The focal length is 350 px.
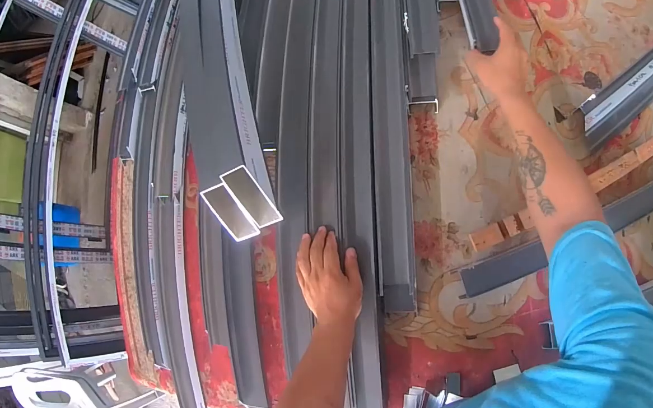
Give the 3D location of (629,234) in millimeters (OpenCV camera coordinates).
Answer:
(491, 73, 408)

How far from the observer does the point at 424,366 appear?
19.87 inches

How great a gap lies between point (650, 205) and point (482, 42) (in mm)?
408

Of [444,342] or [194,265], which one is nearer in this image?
[444,342]

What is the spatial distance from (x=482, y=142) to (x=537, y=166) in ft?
0.513

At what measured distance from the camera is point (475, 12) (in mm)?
469

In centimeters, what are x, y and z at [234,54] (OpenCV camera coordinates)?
(-16.5, -24.1, 53.0)

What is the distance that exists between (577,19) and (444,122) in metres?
0.344

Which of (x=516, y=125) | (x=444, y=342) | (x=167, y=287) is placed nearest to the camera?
(x=516, y=125)

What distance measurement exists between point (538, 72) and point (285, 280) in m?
0.550

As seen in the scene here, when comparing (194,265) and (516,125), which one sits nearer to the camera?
(516,125)

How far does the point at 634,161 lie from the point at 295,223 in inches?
21.89

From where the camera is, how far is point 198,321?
2.050 ft

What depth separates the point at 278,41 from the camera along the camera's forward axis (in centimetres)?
59.2

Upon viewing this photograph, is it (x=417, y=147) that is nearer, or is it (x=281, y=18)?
(x=417, y=147)

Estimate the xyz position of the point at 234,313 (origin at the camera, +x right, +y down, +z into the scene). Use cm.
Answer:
(-16.6, 19.3, 57.3)

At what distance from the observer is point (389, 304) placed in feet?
1.743

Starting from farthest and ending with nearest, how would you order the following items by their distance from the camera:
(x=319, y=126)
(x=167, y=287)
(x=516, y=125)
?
1. (x=167, y=287)
2. (x=319, y=126)
3. (x=516, y=125)

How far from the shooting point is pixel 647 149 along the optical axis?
37.2 centimetres

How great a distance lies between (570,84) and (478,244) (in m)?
0.324

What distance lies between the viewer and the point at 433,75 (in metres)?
0.508

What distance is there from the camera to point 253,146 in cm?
50.6

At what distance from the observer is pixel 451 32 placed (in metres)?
0.526
